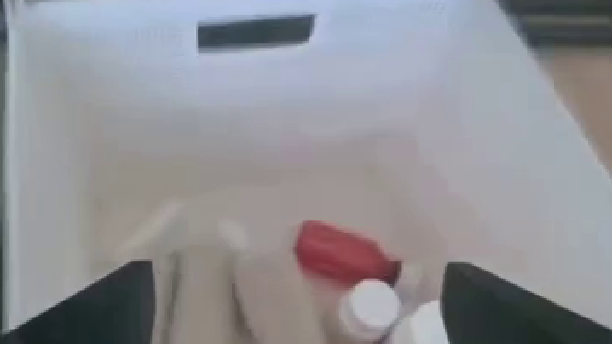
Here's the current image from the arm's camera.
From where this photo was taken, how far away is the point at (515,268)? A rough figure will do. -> Approx. 417mm
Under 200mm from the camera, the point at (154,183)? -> No
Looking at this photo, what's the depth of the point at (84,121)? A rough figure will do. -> Approx. 411mm
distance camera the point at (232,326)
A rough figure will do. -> Approx. 397mm
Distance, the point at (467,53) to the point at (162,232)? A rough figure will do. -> Approx. 278mm
